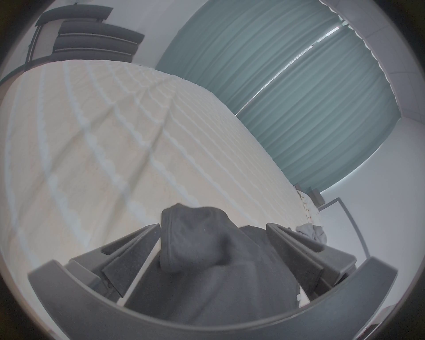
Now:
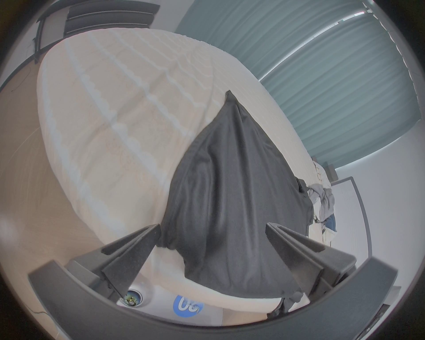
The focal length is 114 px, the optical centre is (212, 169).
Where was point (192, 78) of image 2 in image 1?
[126, 130]
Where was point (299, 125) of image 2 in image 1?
[279, 155]
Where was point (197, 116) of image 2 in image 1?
[110, 209]
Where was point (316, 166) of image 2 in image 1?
[301, 195]
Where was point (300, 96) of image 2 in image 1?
[278, 126]
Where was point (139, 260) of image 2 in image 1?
on the gripper
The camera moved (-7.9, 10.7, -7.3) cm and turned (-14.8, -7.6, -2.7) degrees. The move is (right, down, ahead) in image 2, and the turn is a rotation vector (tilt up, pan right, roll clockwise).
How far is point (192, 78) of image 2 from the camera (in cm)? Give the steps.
Match in image 1: (126, 130)
Lens distortion: too large to triangulate
Depth by eye: about 23.9 cm
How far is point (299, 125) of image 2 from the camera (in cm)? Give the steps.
Match in image 1: (279, 155)
Lens distortion: too large to triangulate
Depth by eye: about 124.2 cm
